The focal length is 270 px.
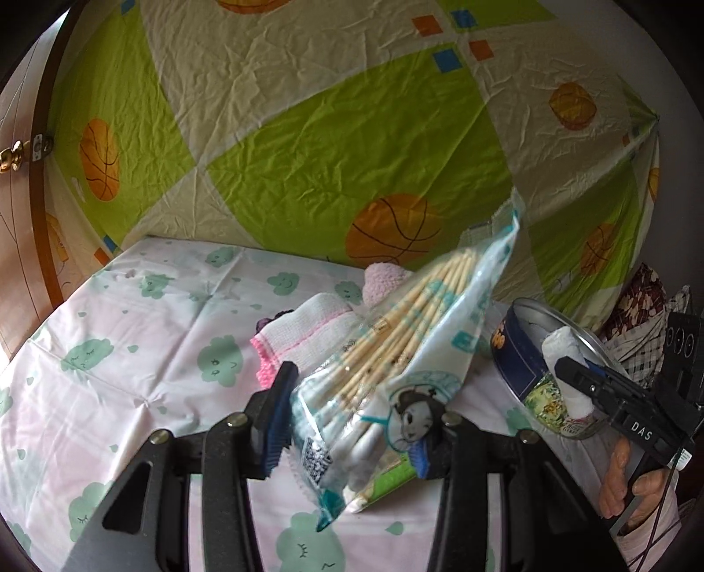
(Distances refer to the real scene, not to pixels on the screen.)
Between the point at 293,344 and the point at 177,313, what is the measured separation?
0.527 feet

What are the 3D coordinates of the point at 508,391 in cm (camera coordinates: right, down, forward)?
(21.4, 11.9, 28.8)

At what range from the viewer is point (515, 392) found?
0.283 meters

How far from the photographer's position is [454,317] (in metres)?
0.099

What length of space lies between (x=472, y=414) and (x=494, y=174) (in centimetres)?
35.3

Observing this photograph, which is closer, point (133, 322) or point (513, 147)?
point (133, 322)

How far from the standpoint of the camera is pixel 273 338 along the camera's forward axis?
0.213m

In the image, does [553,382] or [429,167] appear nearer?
[553,382]

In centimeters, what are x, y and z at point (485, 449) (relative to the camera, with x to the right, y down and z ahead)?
(4.1, 4.3, 6.2)

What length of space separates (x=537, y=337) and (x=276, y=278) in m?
0.483

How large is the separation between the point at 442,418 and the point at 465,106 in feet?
1.345

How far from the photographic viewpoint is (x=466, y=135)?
1.028ft

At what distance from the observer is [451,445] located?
68 millimetres

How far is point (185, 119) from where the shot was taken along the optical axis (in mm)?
273

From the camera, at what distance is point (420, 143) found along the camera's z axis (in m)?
0.322

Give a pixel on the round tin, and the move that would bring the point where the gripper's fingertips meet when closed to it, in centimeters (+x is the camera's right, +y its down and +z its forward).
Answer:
[528, 352], offset (22.8, 2.9, 14.0)

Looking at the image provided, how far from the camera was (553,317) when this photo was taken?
41.6 cm

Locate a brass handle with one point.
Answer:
(13,154)

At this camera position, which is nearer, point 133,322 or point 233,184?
point 133,322
